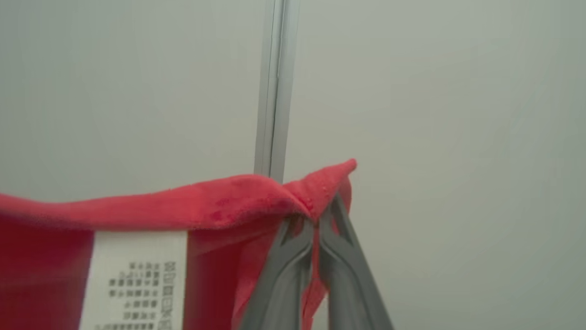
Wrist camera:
sensor-to-point at [421, 200] distance: 65 cm
the point at [364, 204] distance from the point at [207, 67]: 47 cm
the point at [364, 204] depth from viewpoint: 67 cm
